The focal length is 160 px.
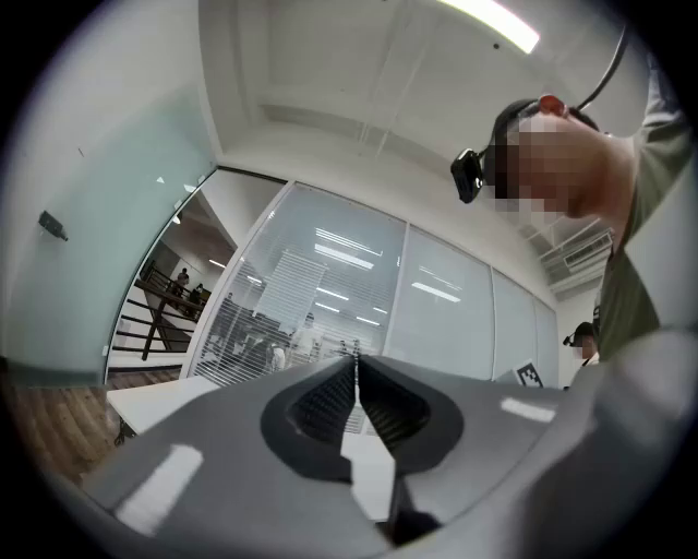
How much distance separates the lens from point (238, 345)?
81.1cm

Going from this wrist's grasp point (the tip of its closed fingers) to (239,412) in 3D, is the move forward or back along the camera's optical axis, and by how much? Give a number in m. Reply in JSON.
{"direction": "back", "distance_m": 0.062}

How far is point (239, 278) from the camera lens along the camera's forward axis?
0.936 meters

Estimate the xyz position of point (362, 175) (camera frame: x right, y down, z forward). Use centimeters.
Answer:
(11.8, -102.2, 149.0)

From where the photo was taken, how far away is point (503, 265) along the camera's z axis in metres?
1.544

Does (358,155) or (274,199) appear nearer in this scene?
(274,199)

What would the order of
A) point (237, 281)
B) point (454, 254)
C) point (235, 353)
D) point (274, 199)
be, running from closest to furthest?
point (235, 353) < point (237, 281) < point (274, 199) < point (454, 254)

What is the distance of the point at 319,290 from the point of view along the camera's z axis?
1027 millimetres

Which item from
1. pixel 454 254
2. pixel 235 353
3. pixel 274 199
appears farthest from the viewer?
pixel 454 254

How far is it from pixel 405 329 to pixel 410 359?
20.6 cm

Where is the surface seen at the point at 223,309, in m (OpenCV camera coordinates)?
(-0.785, 0.199, 0.852)

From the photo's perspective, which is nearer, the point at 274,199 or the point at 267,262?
the point at 267,262

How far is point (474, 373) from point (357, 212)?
1.648 metres

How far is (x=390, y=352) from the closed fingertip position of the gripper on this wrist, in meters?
0.989

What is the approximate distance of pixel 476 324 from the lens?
1185 millimetres

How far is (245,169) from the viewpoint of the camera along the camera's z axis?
126.1 cm

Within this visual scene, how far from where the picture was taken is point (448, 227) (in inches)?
58.98

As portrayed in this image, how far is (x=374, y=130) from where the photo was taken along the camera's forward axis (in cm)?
150.8

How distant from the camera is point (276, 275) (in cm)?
100.4

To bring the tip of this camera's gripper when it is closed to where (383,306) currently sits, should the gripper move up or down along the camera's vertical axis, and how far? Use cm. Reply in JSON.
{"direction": "down", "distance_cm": 14.1}

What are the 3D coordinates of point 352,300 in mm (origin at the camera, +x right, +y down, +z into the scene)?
(13, 152, 1046)

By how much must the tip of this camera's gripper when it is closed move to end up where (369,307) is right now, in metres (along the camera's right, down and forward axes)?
(0.111, 0.143, 0.942)

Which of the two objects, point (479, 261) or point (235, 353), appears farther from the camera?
point (479, 261)

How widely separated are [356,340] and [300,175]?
1450 millimetres

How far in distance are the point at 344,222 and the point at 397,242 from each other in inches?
18.10

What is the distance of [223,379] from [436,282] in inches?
63.75

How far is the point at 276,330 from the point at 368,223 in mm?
1032
